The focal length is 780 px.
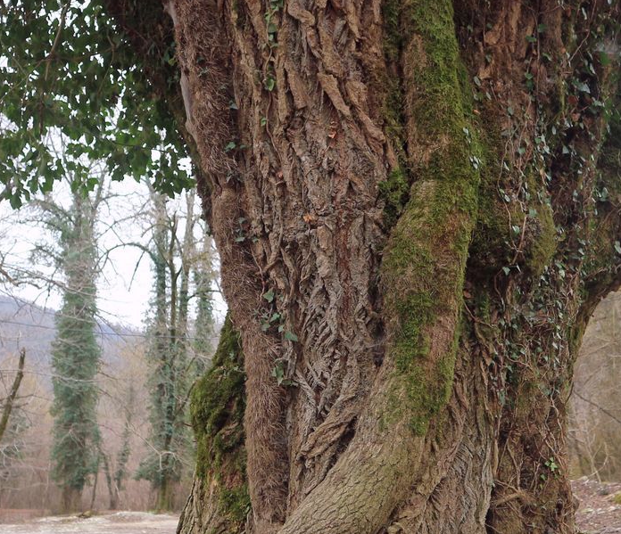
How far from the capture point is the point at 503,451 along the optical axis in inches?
188

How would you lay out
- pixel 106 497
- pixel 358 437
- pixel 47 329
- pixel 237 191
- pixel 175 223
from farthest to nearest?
pixel 106 497 > pixel 175 223 > pixel 47 329 > pixel 237 191 > pixel 358 437

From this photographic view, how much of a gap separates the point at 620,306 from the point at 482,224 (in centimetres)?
1460

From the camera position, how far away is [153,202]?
2408 cm

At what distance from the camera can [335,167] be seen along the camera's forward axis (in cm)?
425

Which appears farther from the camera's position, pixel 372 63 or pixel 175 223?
pixel 175 223

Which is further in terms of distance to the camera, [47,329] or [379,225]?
[47,329]

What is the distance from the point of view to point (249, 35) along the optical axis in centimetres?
455

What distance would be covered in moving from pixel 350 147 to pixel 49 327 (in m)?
14.8

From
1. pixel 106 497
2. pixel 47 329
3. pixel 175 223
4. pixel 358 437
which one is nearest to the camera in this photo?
pixel 358 437

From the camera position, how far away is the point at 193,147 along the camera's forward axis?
218 inches

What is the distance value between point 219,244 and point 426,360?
1.43 meters

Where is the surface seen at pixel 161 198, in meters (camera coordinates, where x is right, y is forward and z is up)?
(-4.37, 23.89, 2.00)

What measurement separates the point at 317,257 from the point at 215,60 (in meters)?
1.39

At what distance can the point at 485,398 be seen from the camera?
4459 mm

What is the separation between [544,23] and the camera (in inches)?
199

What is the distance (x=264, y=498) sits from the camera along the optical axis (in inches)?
168

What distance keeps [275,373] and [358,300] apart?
626 mm

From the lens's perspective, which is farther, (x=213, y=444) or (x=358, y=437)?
(x=213, y=444)

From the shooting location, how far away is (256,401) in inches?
171

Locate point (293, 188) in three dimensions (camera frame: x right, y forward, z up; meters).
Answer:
(-0.08, 4.32, 0.42)

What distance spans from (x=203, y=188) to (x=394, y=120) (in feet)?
5.46

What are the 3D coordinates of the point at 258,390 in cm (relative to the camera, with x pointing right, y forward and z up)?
(-29, 434, -69)
